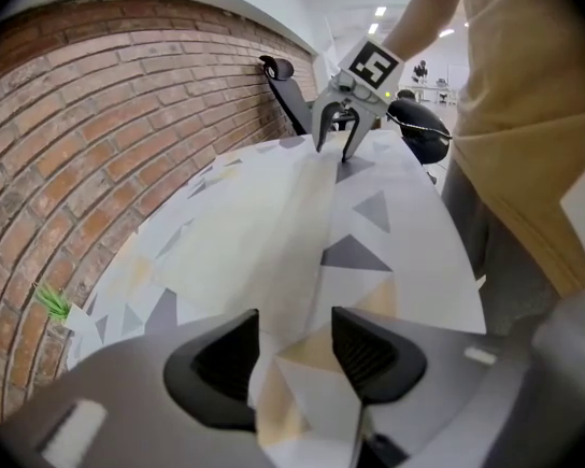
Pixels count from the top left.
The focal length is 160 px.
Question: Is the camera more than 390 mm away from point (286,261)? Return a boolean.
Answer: false

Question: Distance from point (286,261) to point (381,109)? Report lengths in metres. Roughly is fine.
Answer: approximately 0.27 m

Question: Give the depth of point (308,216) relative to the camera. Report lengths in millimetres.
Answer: approximately 203 mm

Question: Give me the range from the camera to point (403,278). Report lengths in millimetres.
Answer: approximately 121 mm

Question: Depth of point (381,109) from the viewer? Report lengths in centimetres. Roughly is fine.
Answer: approximately 20 cm

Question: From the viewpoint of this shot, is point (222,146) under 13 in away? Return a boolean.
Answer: false

